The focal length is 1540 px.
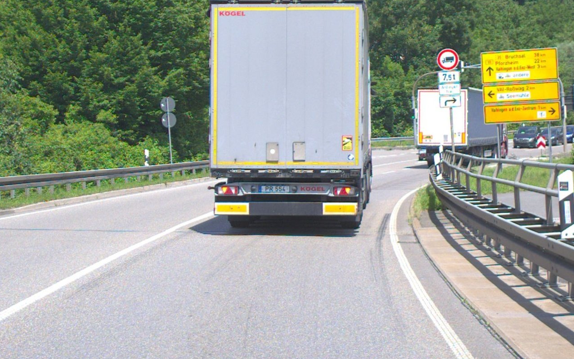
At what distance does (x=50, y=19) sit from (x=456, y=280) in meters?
49.1

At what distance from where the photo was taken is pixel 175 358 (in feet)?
36.0

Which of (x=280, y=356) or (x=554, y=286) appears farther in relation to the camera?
(x=554, y=286)

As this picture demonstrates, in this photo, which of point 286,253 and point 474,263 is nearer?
point 474,263

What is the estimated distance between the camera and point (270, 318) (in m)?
13.5

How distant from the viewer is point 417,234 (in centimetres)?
2654

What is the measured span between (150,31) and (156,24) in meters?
3.71

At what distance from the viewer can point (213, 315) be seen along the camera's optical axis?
44.9 feet

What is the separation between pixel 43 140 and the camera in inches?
1850

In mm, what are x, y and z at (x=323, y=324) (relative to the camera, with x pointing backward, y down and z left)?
(-13145, 1226, -306)

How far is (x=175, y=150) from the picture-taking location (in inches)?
2569

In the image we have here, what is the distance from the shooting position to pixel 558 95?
60971 mm

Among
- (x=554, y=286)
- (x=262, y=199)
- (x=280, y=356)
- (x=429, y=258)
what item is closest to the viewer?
(x=280, y=356)

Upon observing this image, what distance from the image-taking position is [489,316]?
535 inches

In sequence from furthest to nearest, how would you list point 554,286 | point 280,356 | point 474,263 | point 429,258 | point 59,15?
1. point 59,15
2. point 429,258
3. point 474,263
4. point 554,286
5. point 280,356

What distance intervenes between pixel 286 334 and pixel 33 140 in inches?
1389

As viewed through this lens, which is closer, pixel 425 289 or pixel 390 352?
pixel 390 352

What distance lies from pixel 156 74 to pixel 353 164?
39.6 metres

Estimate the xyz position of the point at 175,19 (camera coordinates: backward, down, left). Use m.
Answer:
(-66.30, -6.86, 4.81)

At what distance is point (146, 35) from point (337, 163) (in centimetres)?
3934

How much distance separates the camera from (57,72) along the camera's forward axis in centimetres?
6442

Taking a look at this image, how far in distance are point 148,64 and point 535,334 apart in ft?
173

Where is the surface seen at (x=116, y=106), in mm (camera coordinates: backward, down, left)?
(-62668, -2966, 6951)
